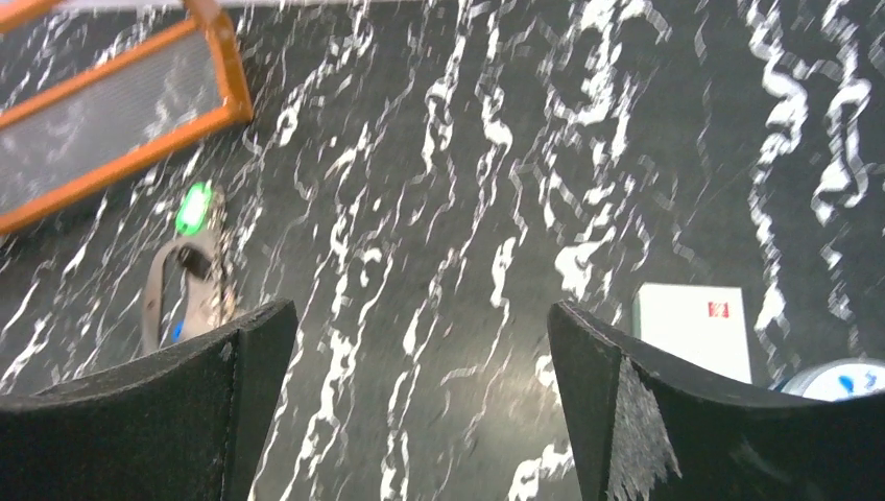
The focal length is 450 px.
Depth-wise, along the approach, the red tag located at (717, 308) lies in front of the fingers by 6 cm.
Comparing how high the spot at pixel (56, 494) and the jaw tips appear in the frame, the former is lower.
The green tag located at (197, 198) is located 36 cm from the end effector's fingertips.
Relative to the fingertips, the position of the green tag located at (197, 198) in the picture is higher.
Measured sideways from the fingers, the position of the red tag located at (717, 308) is 17 cm to the right.
